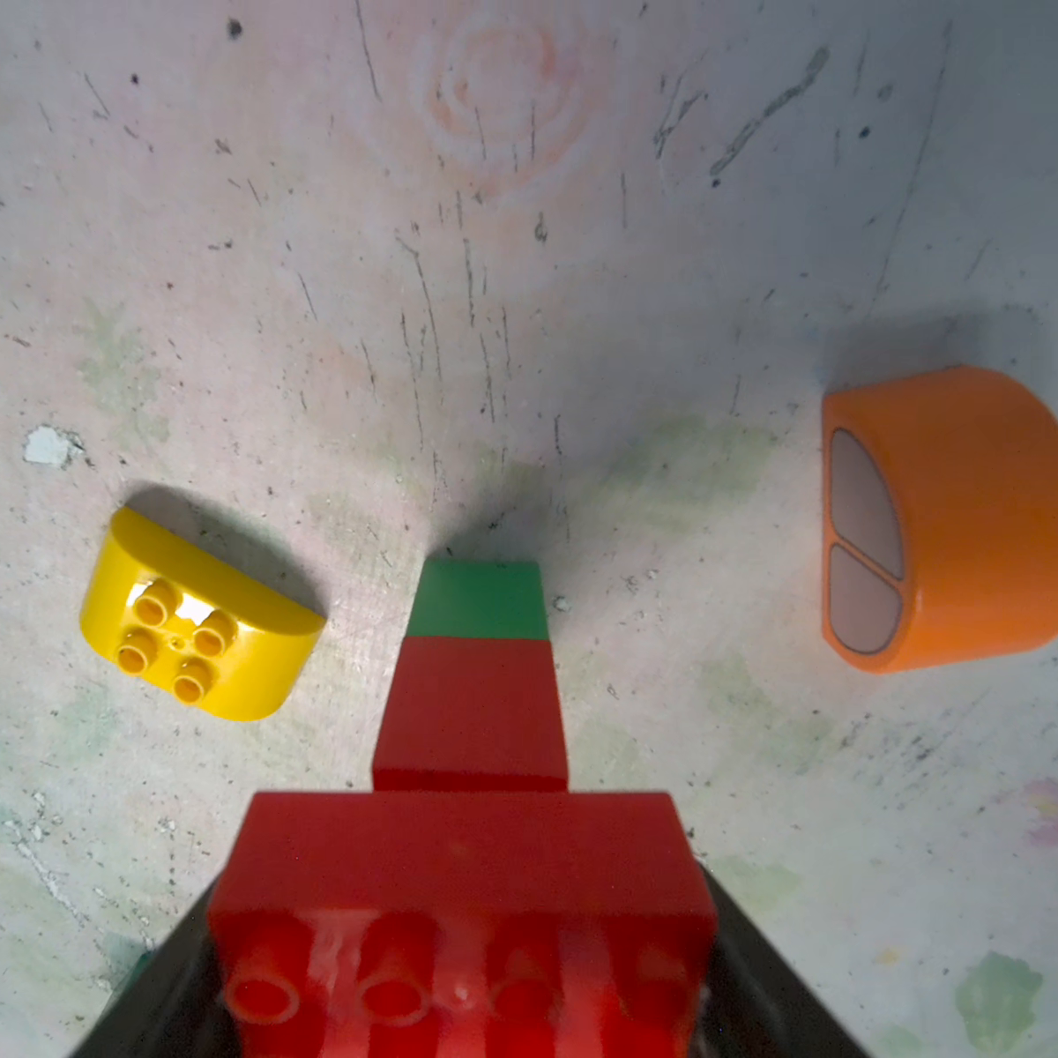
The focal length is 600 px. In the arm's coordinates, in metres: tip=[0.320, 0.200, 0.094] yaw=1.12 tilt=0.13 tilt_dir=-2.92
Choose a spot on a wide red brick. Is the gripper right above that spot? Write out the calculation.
Wide red brick: at (462, 870)
Going straight down, the gripper lands at: (472, 623)
Gap right in the image ≈ 0.003 m
Gap up in the image ≈ 0.025 m, after correcting for the viewing angle (in raw pixels, the point is below the landing spot)
Image right, in the arm's axes = (cos(yaw), sin(yaw)) = (cos(1.12), sin(1.12)) = (0.436, 0.900)
Image up, in the arm's axes = (-sin(yaw), cos(yaw)) = (-0.900, 0.436)
Move = gap right × image right + gap up × image up = 0.003 × (0.436, 0.900) + 0.025 × (-0.900, 0.436) = (-0.021, 0.014) m
Target = tip + move = (0.320, 0.200) + (-0.021, 0.014) = (0.299, 0.214) m
Length of the move = √((-0.021)² + 0.014²) = 0.025 m
Lined up (within 0.02 m)? 0.025 ≥ 0.02, so no
